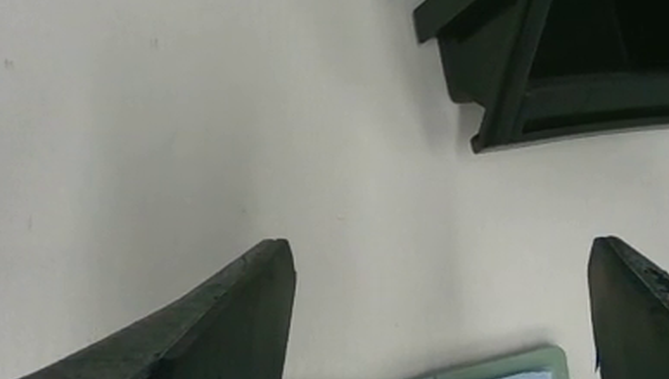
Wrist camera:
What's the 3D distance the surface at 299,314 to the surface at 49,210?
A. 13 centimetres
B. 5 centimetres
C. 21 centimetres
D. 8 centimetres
D. 8 centimetres
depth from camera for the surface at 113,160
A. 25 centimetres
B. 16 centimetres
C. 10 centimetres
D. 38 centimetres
A. 25 centimetres
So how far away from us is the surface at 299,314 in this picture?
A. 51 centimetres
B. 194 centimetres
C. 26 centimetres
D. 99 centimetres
C. 26 centimetres
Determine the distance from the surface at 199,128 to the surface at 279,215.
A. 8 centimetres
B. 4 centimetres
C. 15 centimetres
B. 4 centimetres
